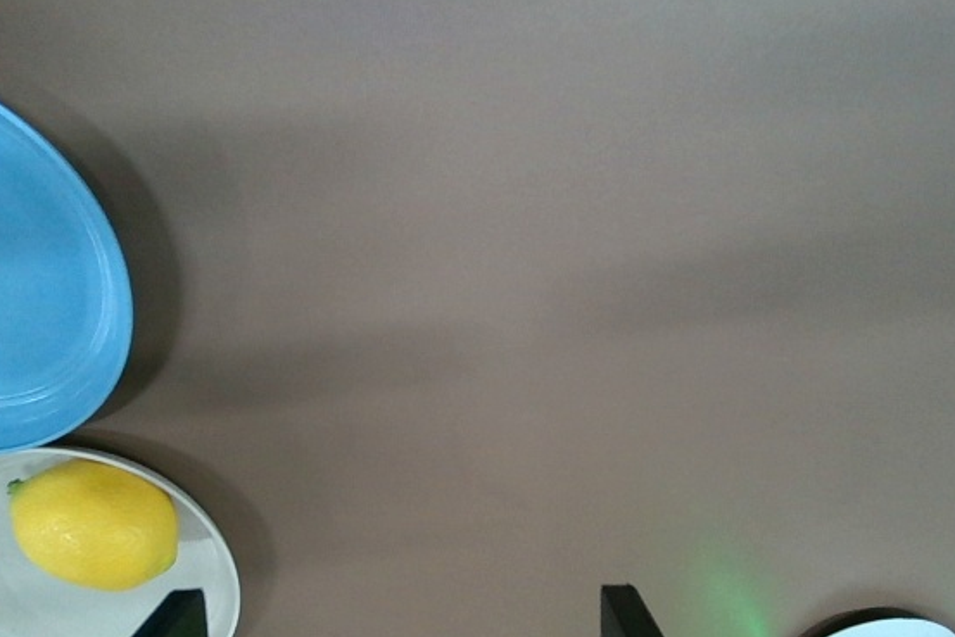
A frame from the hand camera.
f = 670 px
<question>L/R offset to the lemon at (92,523) from the tips? In millimetres, please.</question>
<answer>left: 170</answer>
<question>Moving forward 300 millimetres along where it's aimed, does the hand stay short of the lemon at (92,523)? Yes or no?</question>
<answer>No</answer>
